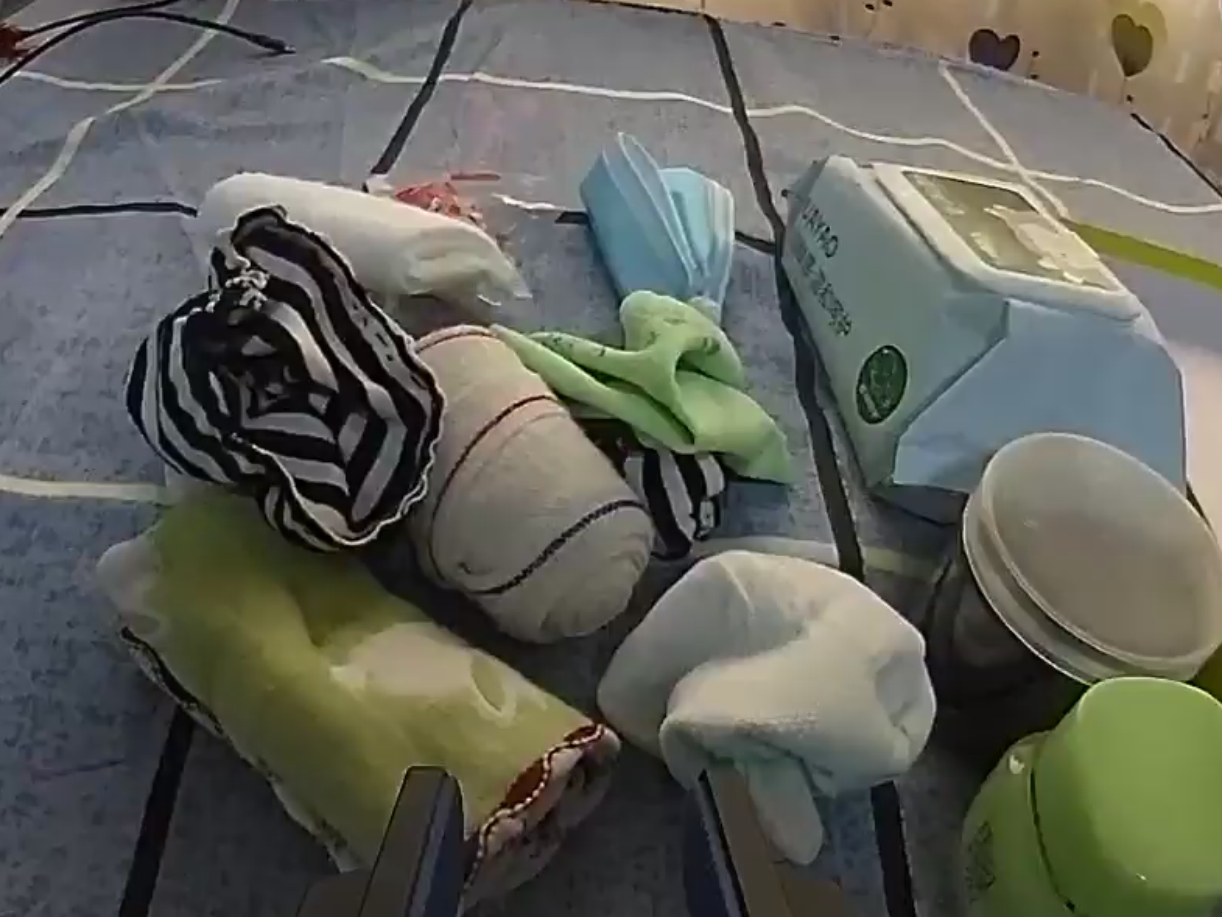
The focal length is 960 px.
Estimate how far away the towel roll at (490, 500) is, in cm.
22.0
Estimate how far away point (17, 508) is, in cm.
24.5
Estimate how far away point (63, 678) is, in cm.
21.1
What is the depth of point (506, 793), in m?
0.169
